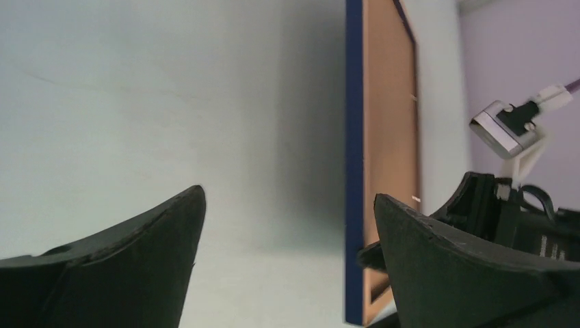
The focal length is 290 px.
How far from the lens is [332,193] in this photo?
1.391 feet

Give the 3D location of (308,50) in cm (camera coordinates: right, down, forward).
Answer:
(2.5, -16.6, 42.2)

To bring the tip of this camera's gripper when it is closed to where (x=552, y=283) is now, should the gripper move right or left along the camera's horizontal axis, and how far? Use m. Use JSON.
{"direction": "right", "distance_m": 0.045}

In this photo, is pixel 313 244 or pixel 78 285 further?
pixel 313 244

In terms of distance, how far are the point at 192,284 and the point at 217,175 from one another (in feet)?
0.37

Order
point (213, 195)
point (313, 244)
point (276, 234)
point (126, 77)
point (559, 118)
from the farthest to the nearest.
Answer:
point (559, 118)
point (313, 244)
point (276, 234)
point (213, 195)
point (126, 77)

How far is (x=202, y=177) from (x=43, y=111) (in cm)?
13.9

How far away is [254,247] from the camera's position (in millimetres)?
336

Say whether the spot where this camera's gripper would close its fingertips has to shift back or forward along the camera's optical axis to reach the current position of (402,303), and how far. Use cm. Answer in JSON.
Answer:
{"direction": "back", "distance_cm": 3.7}

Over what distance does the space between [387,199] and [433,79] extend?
642 millimetres

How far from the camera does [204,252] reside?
29.8cm

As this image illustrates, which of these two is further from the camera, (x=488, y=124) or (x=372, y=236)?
(x=372, y=236)

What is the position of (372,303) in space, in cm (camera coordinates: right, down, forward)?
(7.7, 13.2, 27.8)

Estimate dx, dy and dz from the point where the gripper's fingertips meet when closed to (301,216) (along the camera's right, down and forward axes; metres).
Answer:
(0.014, 0.049, 0.235)

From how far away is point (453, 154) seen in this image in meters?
0.69

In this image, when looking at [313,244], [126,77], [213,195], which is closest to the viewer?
[126,77]

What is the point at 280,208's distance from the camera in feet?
1.19

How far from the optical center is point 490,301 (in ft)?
0.21

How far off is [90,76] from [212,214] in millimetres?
167

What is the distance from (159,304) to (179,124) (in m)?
0.22

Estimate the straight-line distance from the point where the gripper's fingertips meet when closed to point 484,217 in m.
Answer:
0.16

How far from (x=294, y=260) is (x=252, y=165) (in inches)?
5.19

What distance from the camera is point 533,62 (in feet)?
2.30

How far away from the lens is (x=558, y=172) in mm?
666

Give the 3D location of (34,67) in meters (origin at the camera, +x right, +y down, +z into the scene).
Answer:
(-0.201, -0.077, 0.228)

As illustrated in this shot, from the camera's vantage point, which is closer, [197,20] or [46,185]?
[46,185]

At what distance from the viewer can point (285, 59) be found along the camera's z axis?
0.39 meters
